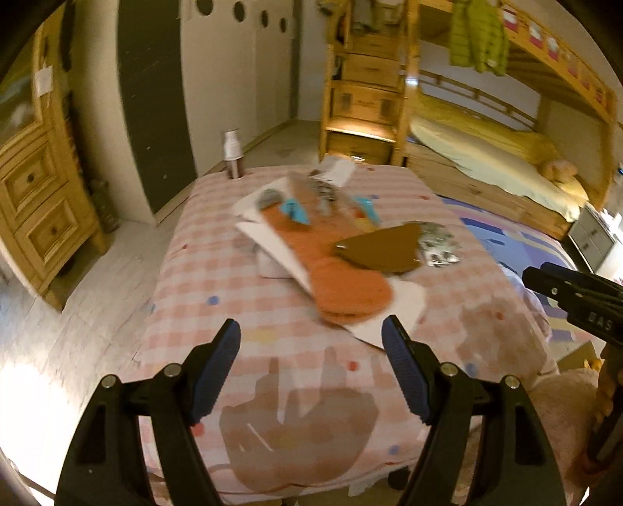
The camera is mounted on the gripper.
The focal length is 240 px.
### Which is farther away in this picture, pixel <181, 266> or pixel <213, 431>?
Pixel <181, 266> is the farther one.

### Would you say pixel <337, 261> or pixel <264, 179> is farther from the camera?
The more distant is pixel <264, 179>.

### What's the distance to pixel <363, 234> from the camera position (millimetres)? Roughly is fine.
That's 233 millimeters.

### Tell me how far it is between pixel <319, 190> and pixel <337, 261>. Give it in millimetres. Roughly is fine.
~94 millimeters

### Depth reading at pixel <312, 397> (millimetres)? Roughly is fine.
Pixel <312, 397> sits about 158 millimeters away.

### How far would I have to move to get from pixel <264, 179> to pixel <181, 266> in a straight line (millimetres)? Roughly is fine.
Around 222 millimeters, point to point.

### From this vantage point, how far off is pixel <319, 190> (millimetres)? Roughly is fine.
254 millimeters.

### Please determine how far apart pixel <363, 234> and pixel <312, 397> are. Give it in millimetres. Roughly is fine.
Close to 157 millimeters.

